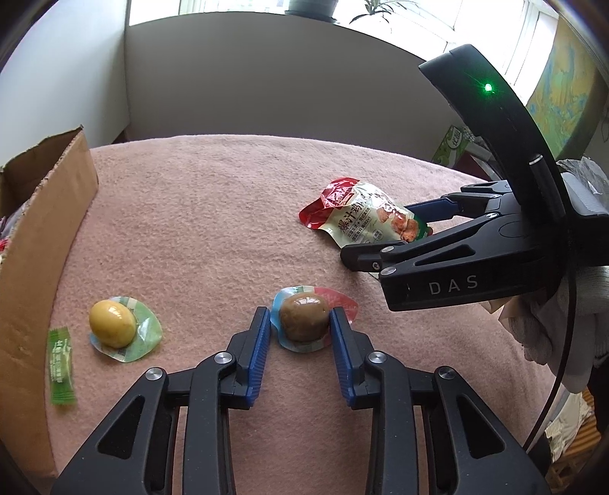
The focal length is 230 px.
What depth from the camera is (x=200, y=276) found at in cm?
13.1

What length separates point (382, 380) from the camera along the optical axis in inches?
2.54

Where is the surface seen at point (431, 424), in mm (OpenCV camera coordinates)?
(42, 55, 51)

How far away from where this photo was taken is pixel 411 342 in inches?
5.11

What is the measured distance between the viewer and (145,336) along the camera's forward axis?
9.9 centimetres

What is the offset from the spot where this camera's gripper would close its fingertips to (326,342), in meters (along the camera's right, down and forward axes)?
(0.014, 0.013, -0.013)

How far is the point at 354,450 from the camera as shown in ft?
0.280

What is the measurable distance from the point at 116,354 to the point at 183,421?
0.166 ft

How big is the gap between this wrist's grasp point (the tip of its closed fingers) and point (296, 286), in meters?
0.016

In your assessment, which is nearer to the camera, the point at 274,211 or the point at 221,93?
the point at 274,211

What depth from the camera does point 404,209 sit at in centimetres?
17.5

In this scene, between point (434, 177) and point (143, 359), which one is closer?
point (143, 359)

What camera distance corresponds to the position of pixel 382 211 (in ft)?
0.543

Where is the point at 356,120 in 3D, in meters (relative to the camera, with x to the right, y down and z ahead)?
(0.179, -0.417, 0.640)

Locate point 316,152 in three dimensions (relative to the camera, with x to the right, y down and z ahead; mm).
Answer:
(18, -110, 240)

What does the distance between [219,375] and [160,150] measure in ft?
0.747

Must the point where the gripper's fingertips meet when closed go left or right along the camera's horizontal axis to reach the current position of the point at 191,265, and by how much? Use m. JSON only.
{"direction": "left", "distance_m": 0.066}

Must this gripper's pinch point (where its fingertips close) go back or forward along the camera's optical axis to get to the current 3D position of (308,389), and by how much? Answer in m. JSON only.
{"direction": "back", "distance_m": 0.027}

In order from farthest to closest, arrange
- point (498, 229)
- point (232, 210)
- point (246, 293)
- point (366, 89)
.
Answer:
point (366, 89) → point (232, 210) → point (246, 293) → point (498, 229)

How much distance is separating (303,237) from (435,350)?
12.2cm

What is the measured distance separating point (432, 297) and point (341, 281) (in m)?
0.071

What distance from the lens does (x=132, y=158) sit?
183 millimetres

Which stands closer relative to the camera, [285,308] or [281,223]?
[285,308]

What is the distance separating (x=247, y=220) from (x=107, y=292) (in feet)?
0.361

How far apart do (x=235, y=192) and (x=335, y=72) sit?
0.578 m

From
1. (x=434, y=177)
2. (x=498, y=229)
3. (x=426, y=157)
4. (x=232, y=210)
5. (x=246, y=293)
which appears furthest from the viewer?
(x=426, y=157)

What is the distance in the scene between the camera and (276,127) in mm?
621
